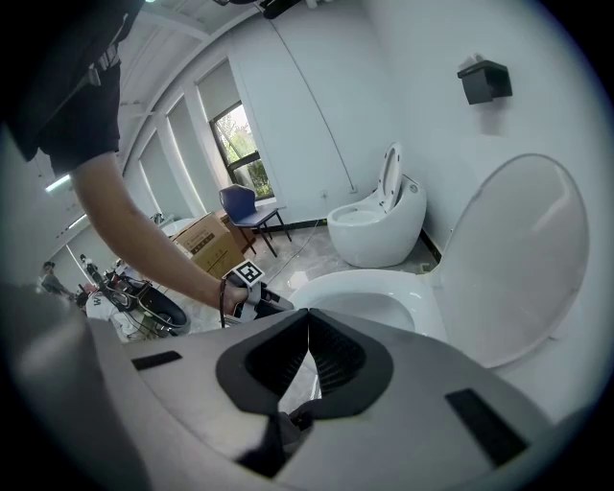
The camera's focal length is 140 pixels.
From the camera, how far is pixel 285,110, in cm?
Around 121.4 cm.

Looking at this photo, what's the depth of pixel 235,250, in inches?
Around 55.7 in.

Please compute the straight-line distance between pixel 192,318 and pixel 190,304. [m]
It's about 0.246 m.

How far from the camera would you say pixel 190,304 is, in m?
About 1.234 m from the camera.

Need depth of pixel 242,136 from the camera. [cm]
Depth: 171.8 cm.

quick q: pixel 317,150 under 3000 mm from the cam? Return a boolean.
True

